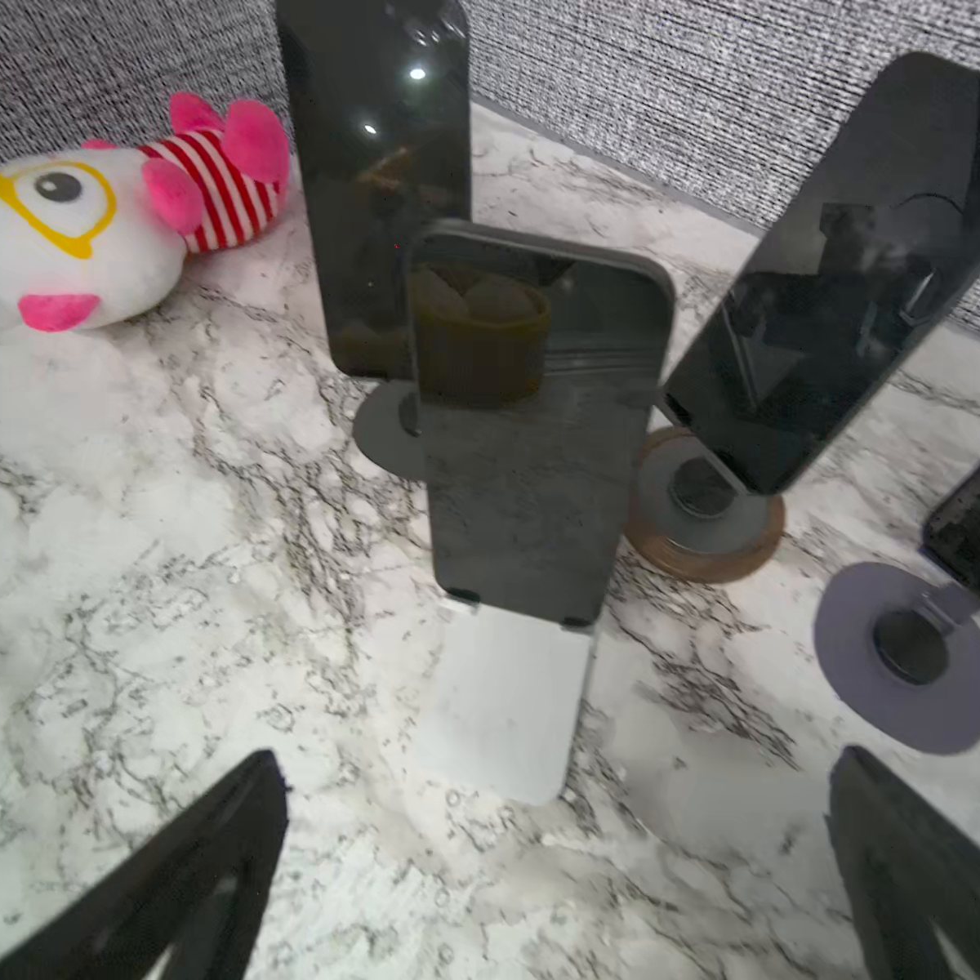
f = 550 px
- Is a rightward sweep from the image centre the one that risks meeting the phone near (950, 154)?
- Yes.
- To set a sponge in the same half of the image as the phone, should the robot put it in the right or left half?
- Right.
